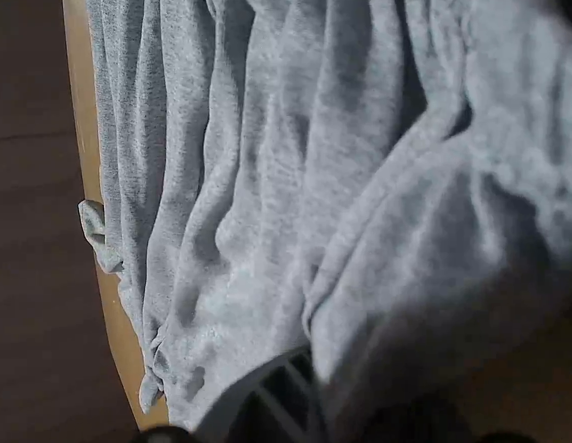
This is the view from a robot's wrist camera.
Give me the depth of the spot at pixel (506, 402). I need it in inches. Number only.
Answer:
3.9
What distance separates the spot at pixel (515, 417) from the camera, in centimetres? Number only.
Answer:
9.8
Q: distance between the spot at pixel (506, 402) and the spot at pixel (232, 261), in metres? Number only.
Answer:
0.103
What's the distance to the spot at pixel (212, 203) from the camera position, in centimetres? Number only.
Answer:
16.5
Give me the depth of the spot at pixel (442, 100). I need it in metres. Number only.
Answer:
0.084
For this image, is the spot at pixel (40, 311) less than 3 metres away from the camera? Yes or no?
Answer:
yes
